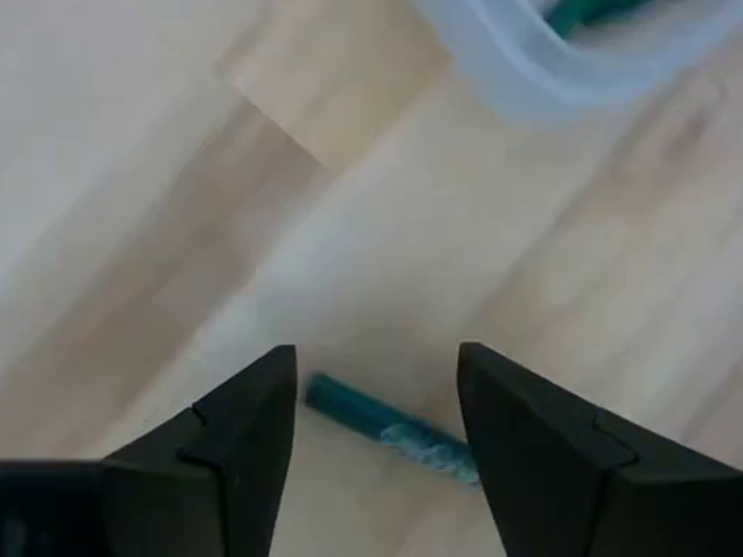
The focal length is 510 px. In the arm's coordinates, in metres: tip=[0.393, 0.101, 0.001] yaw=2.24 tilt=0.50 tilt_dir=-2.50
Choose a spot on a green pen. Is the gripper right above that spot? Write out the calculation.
Green pen: at (391, 431)
Spot straight below the gripper: (378, 369)
Offset right in the picture ≈ 0.003 m
Offset up in the picture ≈ -0.014 m
Picture right, in the arm's axes = (cos(yaw), sin(yaw)) = (cos(2.24), sin(2.24)) = (-0.620, 0.784)
Picture up, in the arm's axes = (-sin(yaw), cos(yaw)) = (-0.784, -0.620)
Move = offset right × picture right + offset up × picture up = 0.003 × (-0.620, 0.784) + (-0.014) × (-0.784, -0.620) = (0.009, 0.011) m
New position = tip + move = (0.393, 0.101) + (0.009, 0.011) = (0.402, 0.112) m
Length of the move = √(0.009² + 0.011²) = 0.014 m
Lined up (within 0.02 m)? 0.014 < 0.02, so yes
